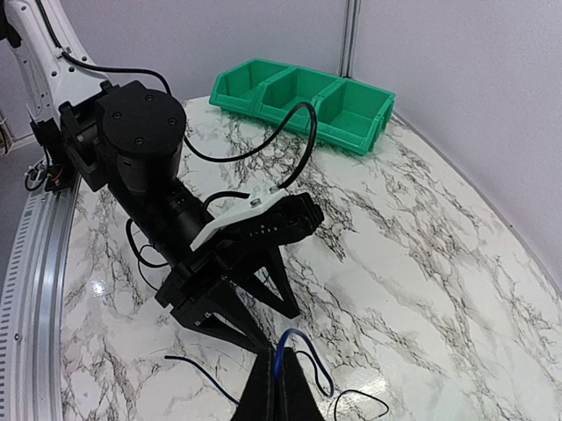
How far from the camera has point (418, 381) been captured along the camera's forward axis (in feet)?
0.885

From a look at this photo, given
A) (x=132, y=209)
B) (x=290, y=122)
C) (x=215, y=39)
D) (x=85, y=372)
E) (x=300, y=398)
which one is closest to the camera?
(x=300, y=398)

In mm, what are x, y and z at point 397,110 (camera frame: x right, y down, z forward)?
(314, -247, 699)

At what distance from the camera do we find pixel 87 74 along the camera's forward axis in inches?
9.10

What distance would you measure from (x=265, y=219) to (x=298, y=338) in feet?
0.604

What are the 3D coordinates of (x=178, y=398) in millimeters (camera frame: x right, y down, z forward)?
(-99, 198, 262)

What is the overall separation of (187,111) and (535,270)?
772mm

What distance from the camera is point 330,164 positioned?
0.526 metres

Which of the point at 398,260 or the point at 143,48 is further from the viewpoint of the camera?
the point at 143,48

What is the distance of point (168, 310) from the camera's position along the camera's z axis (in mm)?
334

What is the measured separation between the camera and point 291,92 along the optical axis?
0.671 metres

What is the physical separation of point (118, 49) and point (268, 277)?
663mm

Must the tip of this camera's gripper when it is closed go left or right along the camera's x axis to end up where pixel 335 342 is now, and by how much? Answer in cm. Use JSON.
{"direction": "right", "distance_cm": 6.8}

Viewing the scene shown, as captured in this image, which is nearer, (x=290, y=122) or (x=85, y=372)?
(x=85, y=372)

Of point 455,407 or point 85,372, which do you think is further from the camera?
point 85,372

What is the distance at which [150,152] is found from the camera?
0.176 meters

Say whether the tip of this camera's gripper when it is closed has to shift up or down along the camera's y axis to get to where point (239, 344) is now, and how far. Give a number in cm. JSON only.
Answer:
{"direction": "down", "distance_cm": 6.3}

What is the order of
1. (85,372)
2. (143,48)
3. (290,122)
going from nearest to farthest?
1. (85,372)
2. (290,122)
3. (143,48)

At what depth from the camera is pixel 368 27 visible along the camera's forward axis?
0.699 metres

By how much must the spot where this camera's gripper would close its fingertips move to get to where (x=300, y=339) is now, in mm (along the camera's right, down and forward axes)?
(29, 94, 219)

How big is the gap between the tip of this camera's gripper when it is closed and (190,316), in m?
0.157

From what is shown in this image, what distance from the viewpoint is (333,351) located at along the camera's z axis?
302 mm

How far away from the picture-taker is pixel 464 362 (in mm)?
277

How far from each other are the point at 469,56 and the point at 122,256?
0.678 meters

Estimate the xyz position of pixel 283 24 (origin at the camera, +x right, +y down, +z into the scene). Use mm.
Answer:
(26, -497, 715)

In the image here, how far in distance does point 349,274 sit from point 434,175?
28.5 cm

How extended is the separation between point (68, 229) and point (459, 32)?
2.585 ft
